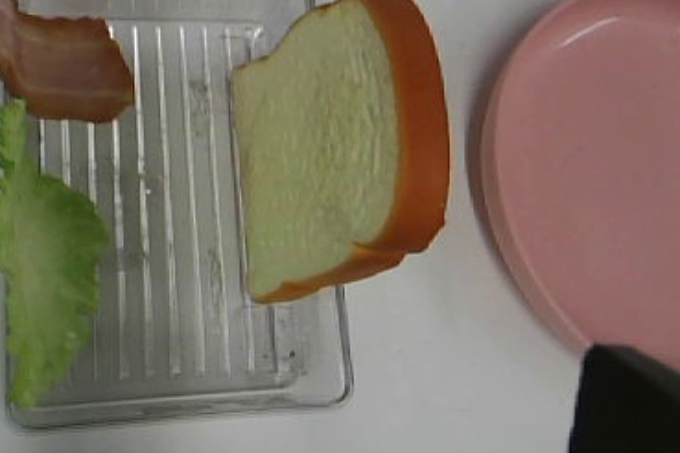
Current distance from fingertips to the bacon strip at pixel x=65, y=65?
303mm
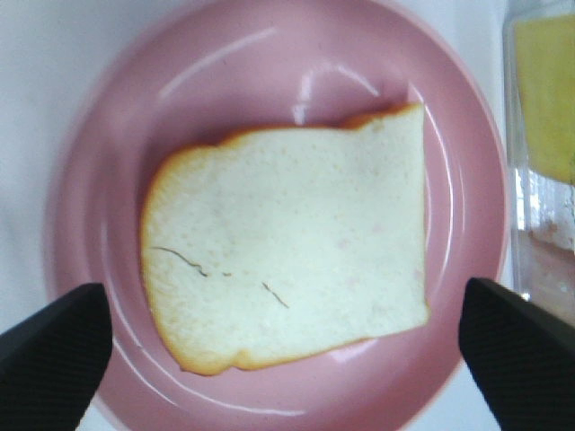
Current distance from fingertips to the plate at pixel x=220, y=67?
106mm
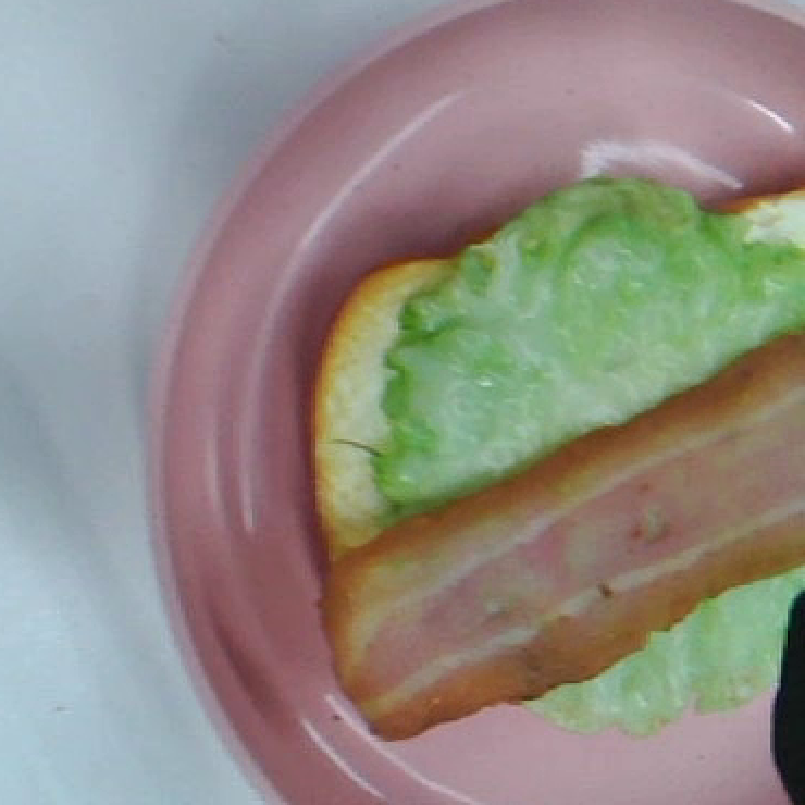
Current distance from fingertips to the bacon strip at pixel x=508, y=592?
102mm
